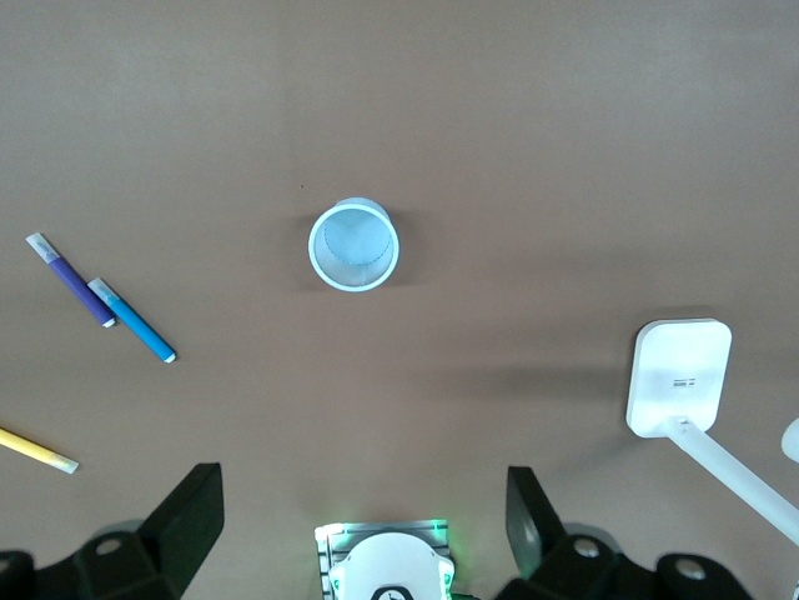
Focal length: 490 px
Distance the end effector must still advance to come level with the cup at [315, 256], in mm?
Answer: Still 335 mm.
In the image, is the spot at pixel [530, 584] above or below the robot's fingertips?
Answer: In the image, the spot at pixel [530, 584] is below the robot's fingertips.
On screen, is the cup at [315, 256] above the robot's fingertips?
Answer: Yes.
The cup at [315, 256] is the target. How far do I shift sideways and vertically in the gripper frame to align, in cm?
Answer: Move the gripper 7.4 cm to the left and 6.7 cm up.
